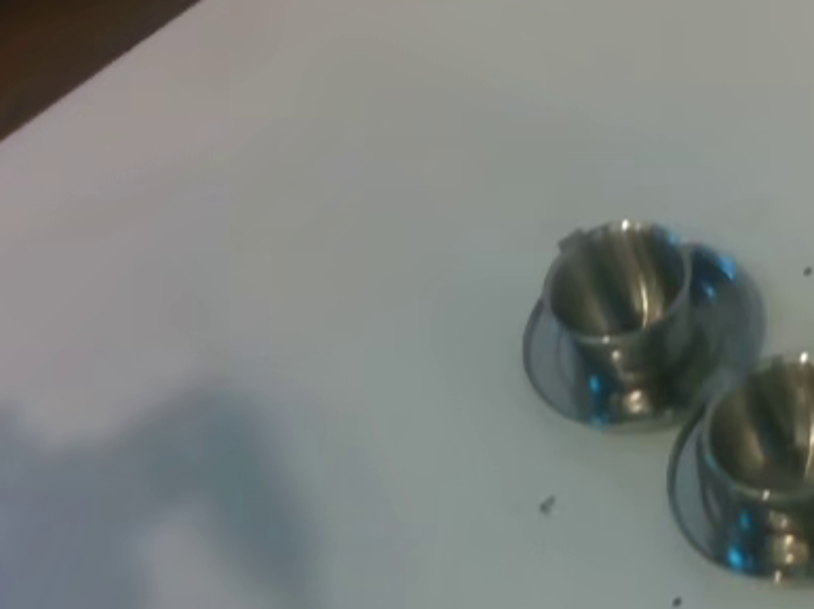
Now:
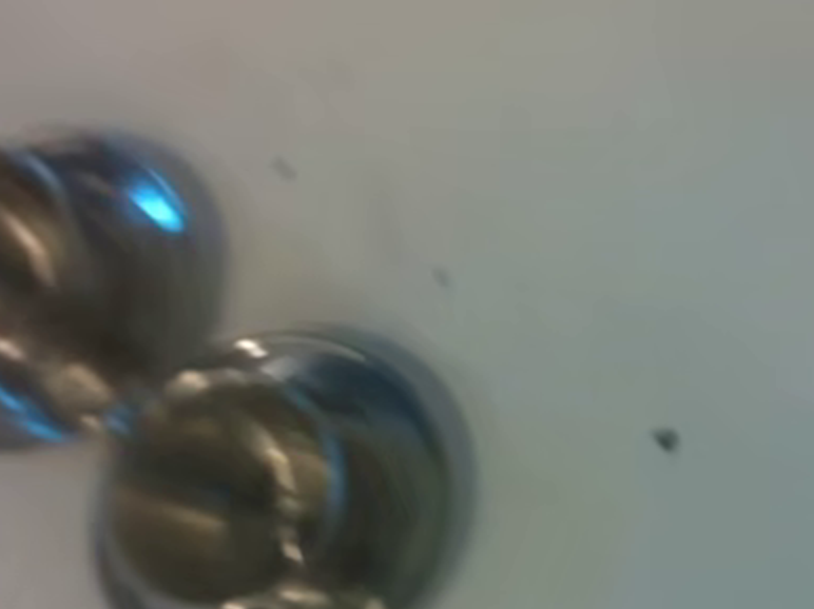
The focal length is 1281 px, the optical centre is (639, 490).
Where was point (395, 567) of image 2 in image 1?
out of view
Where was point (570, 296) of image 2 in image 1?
out of view
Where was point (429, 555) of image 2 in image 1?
out of view
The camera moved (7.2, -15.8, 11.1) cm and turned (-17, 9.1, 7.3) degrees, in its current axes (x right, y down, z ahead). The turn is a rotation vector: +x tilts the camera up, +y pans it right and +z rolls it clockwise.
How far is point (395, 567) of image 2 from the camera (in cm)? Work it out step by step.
In image 1: out of view, so can't triangulate
Depth by eye: about 33.1 cm
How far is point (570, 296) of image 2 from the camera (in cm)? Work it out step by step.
In image 1: out of view, so can't triangulate
Depth by eye: about 37.3 cm
